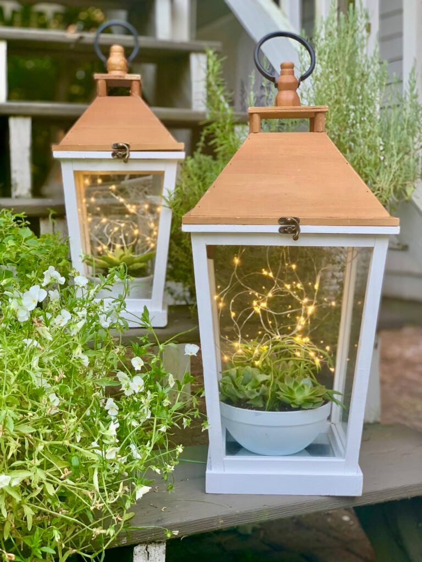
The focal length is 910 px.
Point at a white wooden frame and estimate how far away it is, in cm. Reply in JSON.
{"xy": [343, 445], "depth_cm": 111.2}
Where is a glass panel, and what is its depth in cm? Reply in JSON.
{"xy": [290, 330], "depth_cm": 113.7}
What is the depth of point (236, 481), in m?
1.102
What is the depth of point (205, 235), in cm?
103.6
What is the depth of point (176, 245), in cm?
134.1
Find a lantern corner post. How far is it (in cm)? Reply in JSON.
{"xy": [209, 349], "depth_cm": 106.9}
